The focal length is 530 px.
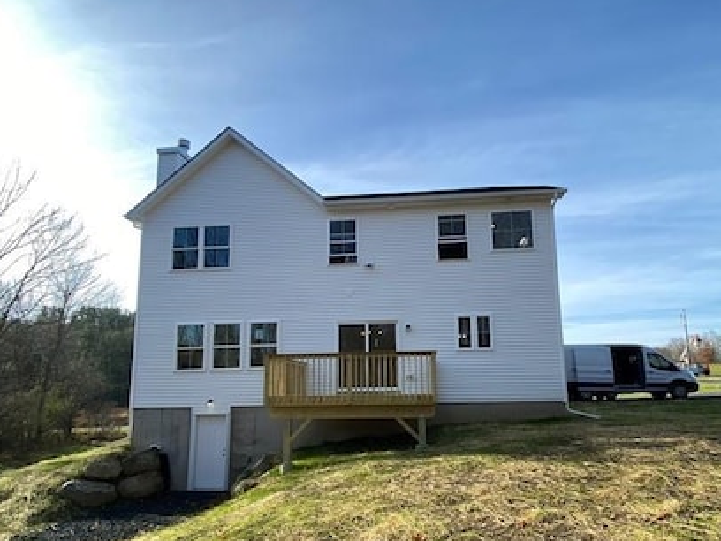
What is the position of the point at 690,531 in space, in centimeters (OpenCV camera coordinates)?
(266, 210, 393)

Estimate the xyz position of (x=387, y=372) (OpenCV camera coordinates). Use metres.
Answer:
(0.69, 2.55, 12.82)

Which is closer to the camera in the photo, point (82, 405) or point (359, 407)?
point (359, 407)

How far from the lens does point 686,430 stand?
9.44 metres

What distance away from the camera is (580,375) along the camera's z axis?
2057cm

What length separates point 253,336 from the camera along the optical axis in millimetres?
14905

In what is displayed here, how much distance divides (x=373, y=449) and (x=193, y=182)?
961 centimetres

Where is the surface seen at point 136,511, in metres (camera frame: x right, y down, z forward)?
(-5.22, 5.67, 12.03)

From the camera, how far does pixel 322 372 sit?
1325 centimetres

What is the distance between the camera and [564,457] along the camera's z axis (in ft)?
25.8

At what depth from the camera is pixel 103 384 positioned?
3002 centimetres

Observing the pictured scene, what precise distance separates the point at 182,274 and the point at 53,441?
14.9 m

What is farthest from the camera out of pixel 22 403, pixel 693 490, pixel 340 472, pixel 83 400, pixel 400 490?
pixel 83 400

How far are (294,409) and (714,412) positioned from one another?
34.4 feet

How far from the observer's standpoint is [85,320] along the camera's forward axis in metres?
33.7

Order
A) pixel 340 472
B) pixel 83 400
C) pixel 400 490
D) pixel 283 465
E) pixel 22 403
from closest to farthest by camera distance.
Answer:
pixel 400 490 → pixel 340 472 → pixel 283 465 → pixel 22 403 → pixel 83 400

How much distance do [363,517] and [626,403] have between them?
51.3 feet

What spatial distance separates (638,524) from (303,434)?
36.5ft

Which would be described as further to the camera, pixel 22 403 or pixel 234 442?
pixel 22 403

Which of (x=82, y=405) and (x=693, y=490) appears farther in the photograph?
(x=82, y=405)

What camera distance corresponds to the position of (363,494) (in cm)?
691

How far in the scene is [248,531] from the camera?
5958 mm

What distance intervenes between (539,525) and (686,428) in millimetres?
7099
